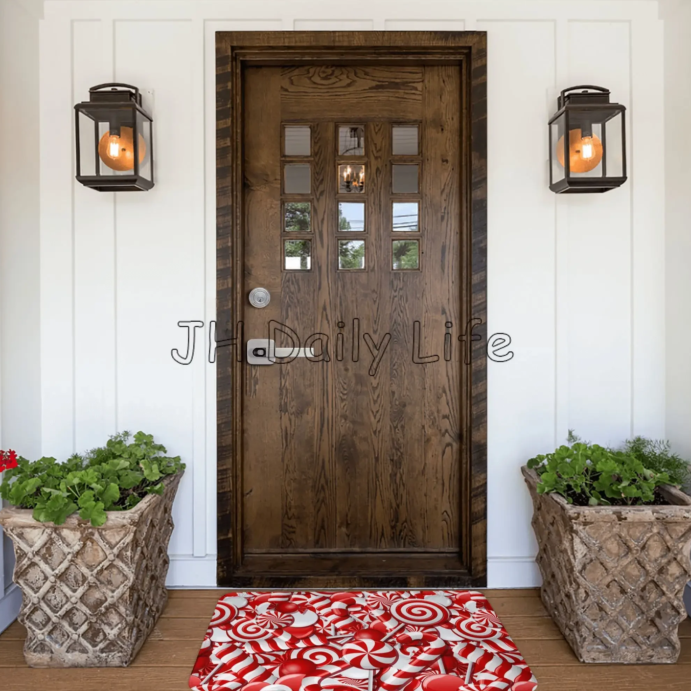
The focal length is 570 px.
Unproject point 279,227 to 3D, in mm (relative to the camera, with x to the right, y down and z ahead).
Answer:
(-264, -473, 2301)

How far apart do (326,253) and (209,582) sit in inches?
53.9

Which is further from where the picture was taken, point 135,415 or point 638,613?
point 135,415

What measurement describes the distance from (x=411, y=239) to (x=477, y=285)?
1.09 feet

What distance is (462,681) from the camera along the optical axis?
5.37 feet

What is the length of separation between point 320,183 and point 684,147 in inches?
53.4

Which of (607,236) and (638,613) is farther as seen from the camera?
(607,236)

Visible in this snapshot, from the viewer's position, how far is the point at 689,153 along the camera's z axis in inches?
81.4

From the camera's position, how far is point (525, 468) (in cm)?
211

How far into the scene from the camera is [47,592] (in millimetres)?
1681

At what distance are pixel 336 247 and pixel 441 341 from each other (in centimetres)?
57

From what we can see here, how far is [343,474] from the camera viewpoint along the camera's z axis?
2.34m

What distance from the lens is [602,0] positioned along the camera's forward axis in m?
2.17

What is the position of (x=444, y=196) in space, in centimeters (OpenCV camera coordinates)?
(40, -60, 230)

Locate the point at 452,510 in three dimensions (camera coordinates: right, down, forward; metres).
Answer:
(0.44, 0.67, 2.33)

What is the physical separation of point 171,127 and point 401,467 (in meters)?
1.61

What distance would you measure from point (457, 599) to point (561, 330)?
1081mm

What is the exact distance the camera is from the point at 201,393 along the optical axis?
2.21 metres

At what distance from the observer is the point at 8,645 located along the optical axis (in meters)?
1.84

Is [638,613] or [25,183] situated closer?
[638,613]

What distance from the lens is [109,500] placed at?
1702mm
